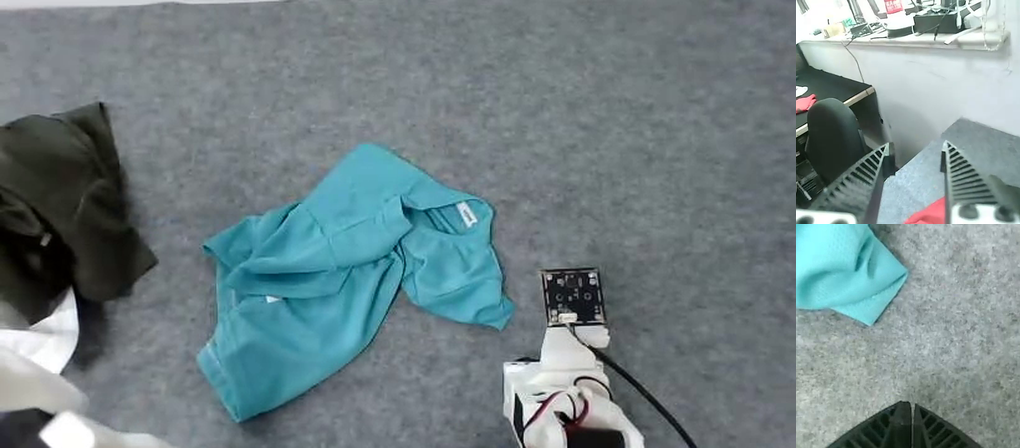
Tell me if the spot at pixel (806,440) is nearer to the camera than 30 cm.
Yes.

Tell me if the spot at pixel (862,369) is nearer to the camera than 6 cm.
No.

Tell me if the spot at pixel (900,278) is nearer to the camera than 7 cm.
No.

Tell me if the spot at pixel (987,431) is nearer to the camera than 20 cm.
Yes.

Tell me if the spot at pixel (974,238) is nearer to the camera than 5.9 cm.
No.

